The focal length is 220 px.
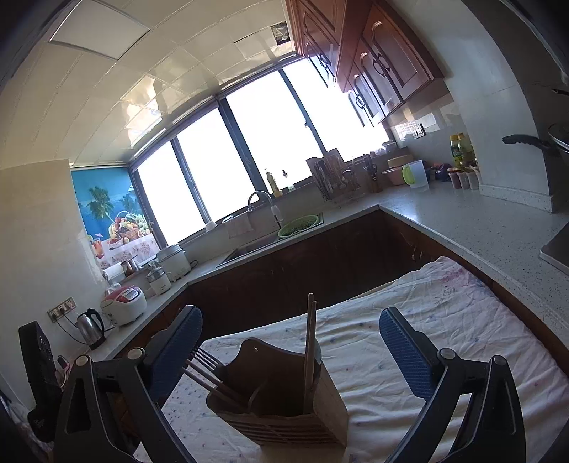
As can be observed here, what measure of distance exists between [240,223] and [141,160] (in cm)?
151.1

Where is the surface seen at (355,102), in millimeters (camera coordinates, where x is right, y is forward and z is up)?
(518, 1400, 1112)

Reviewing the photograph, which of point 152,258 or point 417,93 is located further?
point 152,258

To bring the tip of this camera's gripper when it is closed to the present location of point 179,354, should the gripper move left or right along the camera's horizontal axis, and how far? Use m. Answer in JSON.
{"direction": "left", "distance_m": 0.050}

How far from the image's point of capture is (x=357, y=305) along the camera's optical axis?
492 mm

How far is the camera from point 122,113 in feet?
3.746

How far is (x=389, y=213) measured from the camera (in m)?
0.972

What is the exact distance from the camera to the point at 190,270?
1886mm

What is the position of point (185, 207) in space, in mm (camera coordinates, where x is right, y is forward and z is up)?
(-1101, 2115, 389)

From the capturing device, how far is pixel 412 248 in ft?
2.718

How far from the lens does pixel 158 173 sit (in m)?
2.042

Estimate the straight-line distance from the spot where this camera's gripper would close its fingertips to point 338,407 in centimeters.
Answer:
19.6

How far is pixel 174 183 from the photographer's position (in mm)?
2054

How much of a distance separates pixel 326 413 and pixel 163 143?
8.393 feet

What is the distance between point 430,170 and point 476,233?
945mm

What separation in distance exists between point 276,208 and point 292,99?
1.058 metres

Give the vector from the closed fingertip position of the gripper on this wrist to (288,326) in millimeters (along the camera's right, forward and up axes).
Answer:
(-4, 412, -176)

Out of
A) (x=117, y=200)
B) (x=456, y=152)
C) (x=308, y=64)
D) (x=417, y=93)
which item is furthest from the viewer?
(x=117, y=200)

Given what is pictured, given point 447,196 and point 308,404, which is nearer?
point 308,404

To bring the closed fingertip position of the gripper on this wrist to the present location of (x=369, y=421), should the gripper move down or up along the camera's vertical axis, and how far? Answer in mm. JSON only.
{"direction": "down", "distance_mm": 210}

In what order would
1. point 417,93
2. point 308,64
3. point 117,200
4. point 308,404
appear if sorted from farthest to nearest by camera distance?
1. point 117,200
2. point 308,64
3. point 417,93
4. point 308,404

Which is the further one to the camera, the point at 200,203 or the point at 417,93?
the point at 200,203

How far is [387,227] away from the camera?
113.9cm

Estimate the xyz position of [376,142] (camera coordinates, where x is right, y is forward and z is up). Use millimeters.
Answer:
(754, 1653, 888)

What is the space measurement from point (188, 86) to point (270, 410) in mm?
2110

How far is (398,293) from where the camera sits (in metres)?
0.453

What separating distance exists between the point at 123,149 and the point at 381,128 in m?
2.613
